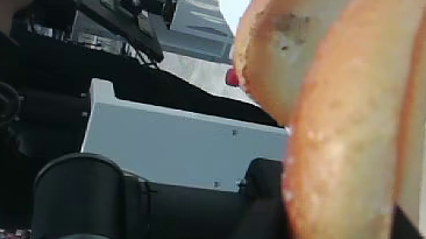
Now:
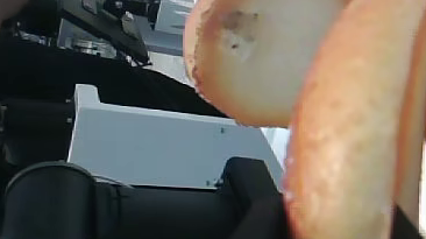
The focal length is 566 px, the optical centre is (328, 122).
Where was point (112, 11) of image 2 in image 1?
[129, 8]
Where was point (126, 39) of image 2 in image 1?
[142, 37]
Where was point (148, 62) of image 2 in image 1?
[161, 61]
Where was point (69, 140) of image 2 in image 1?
[83, 134]
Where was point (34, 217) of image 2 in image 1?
[65, 207]
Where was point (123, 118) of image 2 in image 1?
[138, 115]
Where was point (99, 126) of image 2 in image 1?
[115, 122]
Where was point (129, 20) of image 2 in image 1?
[145, 18]
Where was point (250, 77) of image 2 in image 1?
[297, 79]
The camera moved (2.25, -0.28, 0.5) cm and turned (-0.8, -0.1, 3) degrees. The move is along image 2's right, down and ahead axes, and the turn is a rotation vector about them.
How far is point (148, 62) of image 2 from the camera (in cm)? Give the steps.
In image 1: (161, 61)
Lens distortion: small
Corrected for the turn = (161, 61) rotated by (0.8, 0.1, -3) degrees = (159, 62)
Parallax in x = 159 - 148 = 11 px
Pixels from centre = 159 - 328 = -169 px
Depth = (focal length * move right - pixels from centre * move ahead) / parallax = (566 * 2.25 - (-169) * 0.5) / 11 = (1273.5 - (-84.5)) / 11 = 1358 / 11 = 123.5 cm
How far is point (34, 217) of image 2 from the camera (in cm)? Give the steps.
In image 1: (65, 207)
Lens distortion: small
Corrected for the turn = (65, 207) rotated by (0.8, 0.1, -3) degrees = (71, 212)
Parallax in x = 71 - 34 = 37 px
Pixels from centre = 71 - 328 = -257 px
Depth = (focal length * move right - pixels from centre * move ahead) / parallax = (566 * 2.25 - (-257) * 0.5) / 37 = (1273.5 - (-128.5)) / 37 = 1402 / 37 = 37.9 cm
